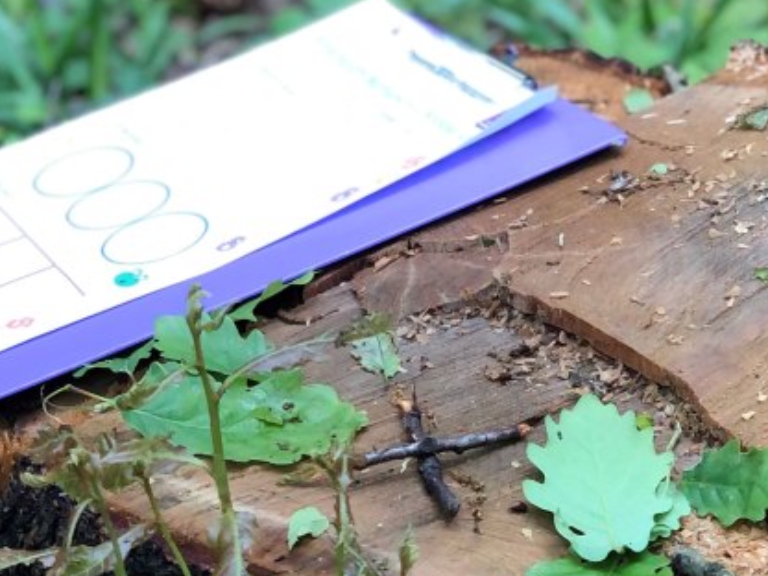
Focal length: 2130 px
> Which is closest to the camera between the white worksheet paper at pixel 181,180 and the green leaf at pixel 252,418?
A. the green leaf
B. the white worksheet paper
A.
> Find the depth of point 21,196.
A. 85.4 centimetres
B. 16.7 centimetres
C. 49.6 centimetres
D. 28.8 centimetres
A.
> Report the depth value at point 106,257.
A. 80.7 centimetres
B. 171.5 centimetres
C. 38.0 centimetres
A.
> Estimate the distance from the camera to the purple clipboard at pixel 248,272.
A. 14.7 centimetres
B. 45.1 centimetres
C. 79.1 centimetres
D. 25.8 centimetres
C.
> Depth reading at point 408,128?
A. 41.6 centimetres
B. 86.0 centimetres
B.
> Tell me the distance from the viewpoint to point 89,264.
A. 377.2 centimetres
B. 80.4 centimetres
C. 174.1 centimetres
B.
